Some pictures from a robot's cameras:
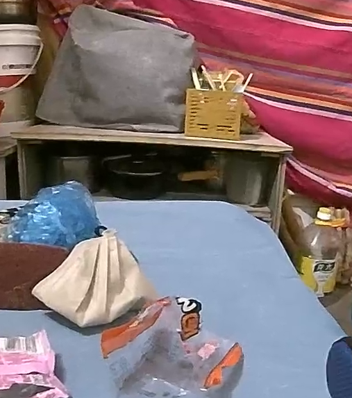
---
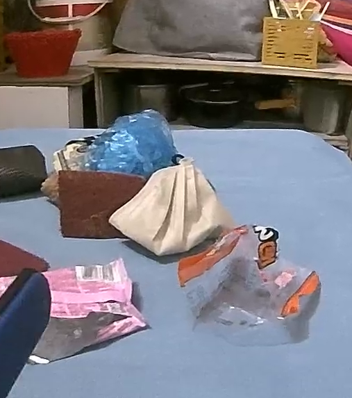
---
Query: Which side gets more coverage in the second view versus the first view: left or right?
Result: Left.
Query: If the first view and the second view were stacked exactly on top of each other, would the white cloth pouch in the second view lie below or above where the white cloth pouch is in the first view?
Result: Above.
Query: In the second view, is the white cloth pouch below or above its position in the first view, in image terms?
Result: Above.
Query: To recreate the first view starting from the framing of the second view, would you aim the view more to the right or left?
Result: Right.
